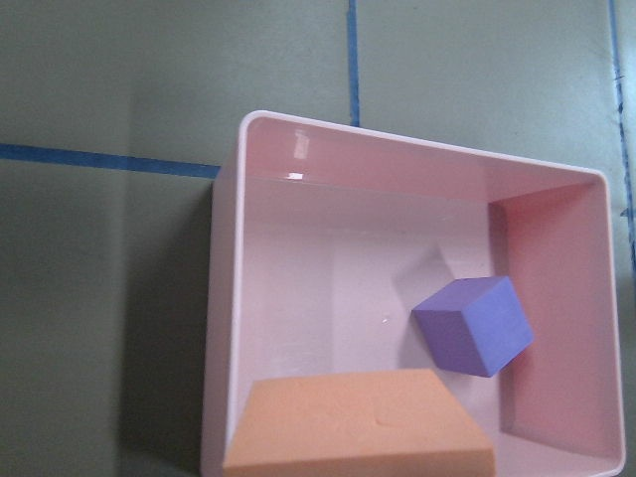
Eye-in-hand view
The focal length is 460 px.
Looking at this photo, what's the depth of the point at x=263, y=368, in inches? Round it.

about 13 inches

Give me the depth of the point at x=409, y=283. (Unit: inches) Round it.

about 16 inches

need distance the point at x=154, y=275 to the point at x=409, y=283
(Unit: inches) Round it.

about 8 inches

